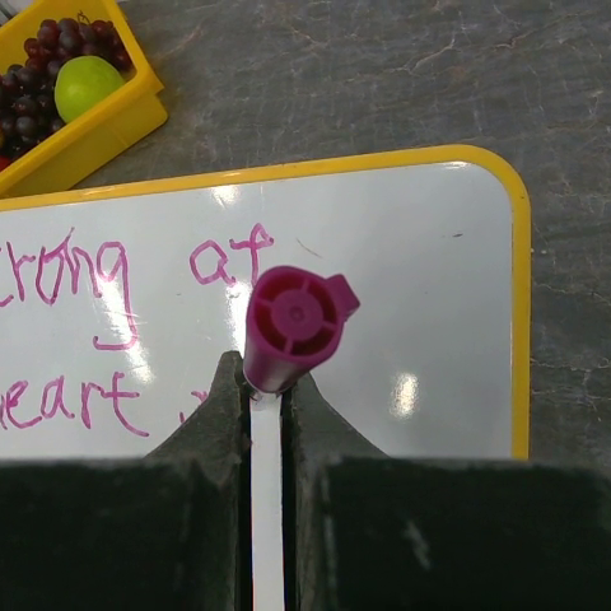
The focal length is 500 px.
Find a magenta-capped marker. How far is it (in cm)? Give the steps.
Position in the image: (298, 311)
Edge pixels: (246, 323), (339, 340)
Size in the image = √((339 - 246)² + (340 - 323)²) = 95 px
Real size ≈ 1.3 cm
Depth = focal length · real size / size in the image = 500 · 1.3 / 95 = 6.8 cm
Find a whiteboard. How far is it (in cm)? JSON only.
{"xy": [64, 327], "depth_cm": 24.8}
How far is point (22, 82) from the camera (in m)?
0.52
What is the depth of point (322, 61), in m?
0.46
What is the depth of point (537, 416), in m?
0.29
